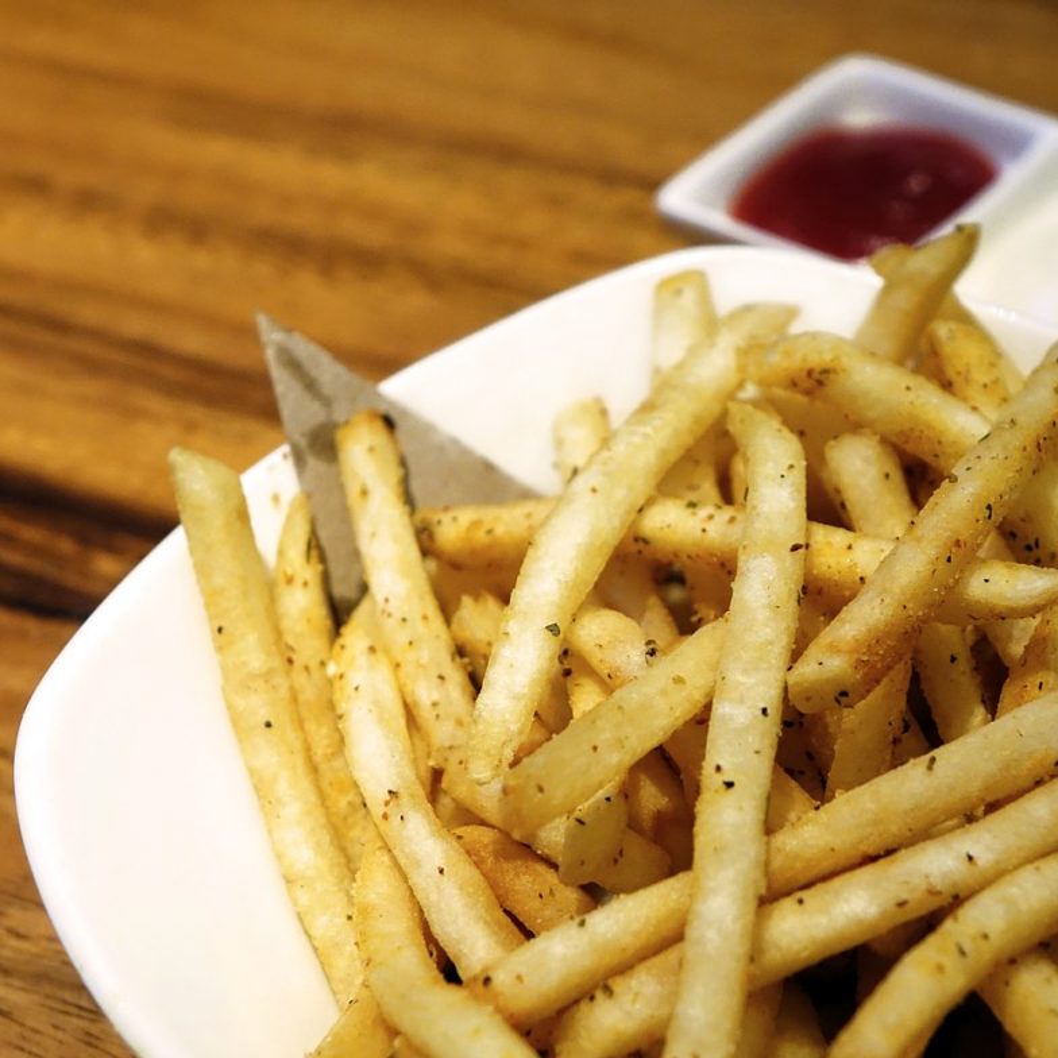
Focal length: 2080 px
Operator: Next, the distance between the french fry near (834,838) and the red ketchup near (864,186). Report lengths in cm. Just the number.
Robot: 18.0
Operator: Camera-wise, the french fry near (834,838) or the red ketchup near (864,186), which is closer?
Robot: french fry
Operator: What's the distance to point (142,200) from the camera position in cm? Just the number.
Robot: 38.4
